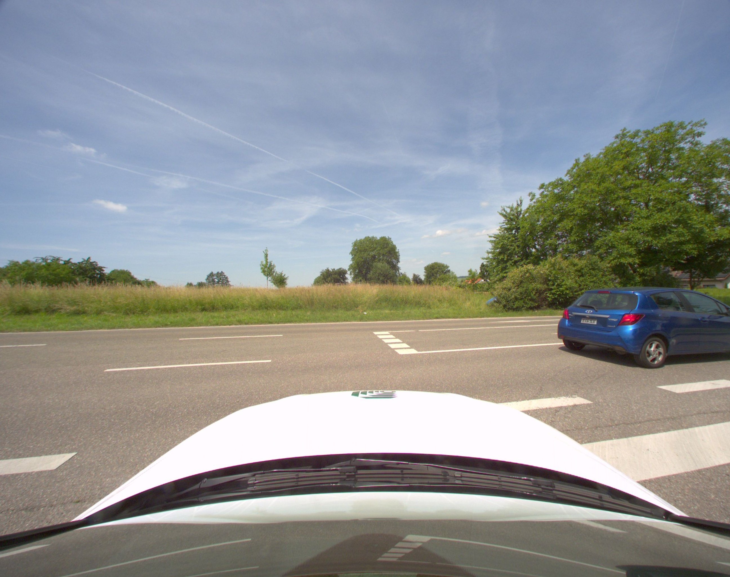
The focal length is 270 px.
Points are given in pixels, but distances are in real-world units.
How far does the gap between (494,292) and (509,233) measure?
1296cm

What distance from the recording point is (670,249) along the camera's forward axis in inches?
669

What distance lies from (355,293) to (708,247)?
2259 centimetres

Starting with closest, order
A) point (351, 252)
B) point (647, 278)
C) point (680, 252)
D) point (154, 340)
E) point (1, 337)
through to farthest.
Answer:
point (154, 340) < point (1, 337) < point (647, 278) < point (680, 252) < point (351, 252)

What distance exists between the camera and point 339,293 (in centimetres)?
1471

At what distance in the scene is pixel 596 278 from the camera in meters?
16.3

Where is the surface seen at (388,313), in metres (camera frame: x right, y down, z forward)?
(0.95, 1.35, 13.85)

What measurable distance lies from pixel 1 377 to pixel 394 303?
12975 millimetres

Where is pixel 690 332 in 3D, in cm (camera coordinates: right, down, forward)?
(617, 86, 526)

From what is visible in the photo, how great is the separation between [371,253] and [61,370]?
69459 millimetres

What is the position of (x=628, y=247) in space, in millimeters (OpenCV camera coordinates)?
(14847, -2232, 15701)

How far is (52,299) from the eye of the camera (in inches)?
494

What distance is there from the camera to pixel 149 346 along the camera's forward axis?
694 centimetres

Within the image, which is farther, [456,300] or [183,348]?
[456,300]

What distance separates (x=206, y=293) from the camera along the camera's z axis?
13.9 m

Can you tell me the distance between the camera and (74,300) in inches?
485

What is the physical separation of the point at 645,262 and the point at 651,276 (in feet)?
7.24

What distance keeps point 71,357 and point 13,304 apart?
10.0 m

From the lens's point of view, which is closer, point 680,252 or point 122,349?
point 122,349

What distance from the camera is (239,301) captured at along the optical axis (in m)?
13.7

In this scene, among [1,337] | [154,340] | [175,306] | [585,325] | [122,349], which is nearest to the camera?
[585,325]

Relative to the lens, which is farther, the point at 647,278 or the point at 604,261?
the point at 604,261

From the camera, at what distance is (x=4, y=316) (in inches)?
441
